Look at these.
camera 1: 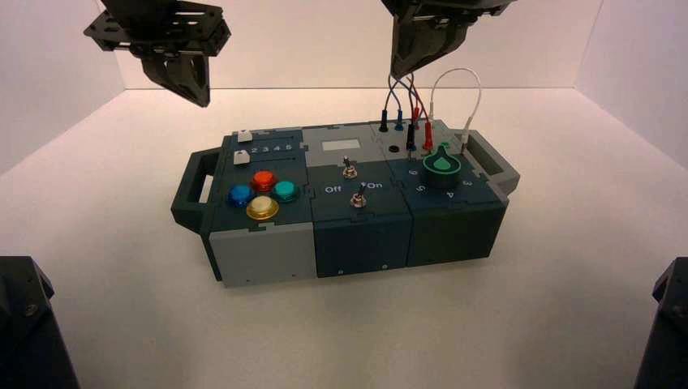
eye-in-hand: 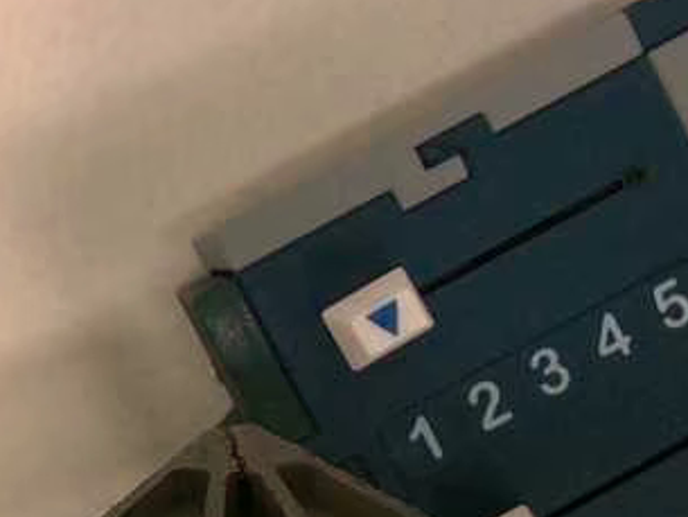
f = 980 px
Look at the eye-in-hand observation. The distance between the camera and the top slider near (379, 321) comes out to 20.1 cm.
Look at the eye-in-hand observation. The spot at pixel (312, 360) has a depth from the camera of 20.5 cm.
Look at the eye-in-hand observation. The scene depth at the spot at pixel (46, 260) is 27.6 cm.
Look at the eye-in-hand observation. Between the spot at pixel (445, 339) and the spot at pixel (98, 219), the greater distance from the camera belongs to the spot at pixel (98, 219).
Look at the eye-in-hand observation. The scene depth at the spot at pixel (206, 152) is 28.7 cm.
